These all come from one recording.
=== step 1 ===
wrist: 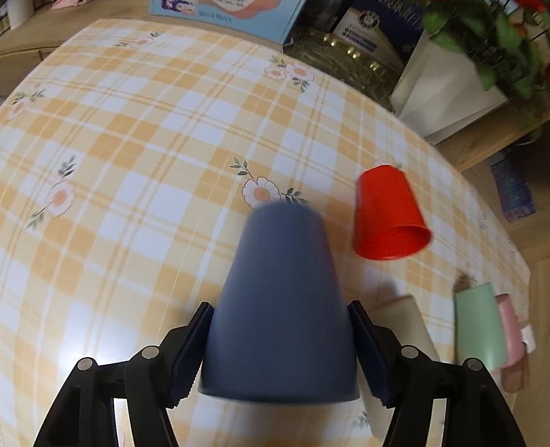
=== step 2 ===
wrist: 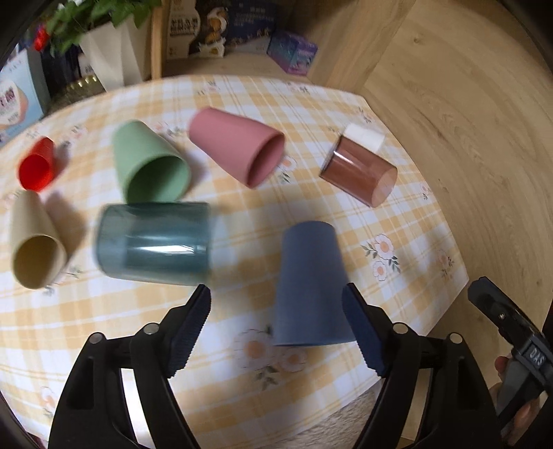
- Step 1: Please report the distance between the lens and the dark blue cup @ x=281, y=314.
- The dark blue cup @ x=281, y=314 appears at a camera distance of 8 cm.
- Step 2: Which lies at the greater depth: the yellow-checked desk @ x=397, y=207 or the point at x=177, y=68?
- When the yellow-checked desk @ x=397, y=207 and the point at x=177, y=68 are compared by camera distance, the farther is the point at x=177, y=68.
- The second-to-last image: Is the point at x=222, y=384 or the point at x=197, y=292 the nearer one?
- Between the point at x=222, y=384 and the point at x=197, y=292, the one closer to the camera is the point at x=222, y=384.
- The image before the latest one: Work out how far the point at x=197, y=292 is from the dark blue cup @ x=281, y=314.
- In the real scene, the point at x=197, y=292 and the dark blue cup @ x=281, y=314 are separated by 9 cm, point to point.
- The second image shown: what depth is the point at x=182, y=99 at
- The point at x=182, y=99 appears at a camera distance of 29 cm.
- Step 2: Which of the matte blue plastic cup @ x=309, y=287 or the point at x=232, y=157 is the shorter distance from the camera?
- Weighing the matte blue plastic cup @ x=309, y=287 against the point at x=232, y=157 for camera distance, the nearer is the matte blue plastic cup @ x=309, y=287.
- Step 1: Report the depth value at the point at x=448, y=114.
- The range from the camera to the point at x=448, y=114 is 27 cm.
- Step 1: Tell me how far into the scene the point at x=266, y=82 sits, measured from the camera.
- In camera coordinates, the point at x=266, y=82 has a depth of 24 cm.
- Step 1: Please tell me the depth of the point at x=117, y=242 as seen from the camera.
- The estimated depth of the point at x=117, y=242 from the camera is 14 cm.
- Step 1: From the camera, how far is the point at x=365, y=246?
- The point at x=365, y=246 is at a depth of 19 cm.
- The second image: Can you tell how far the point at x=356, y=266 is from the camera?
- Along the camera's viewing axis, the point at x=356, y=266 is 24 cm out.
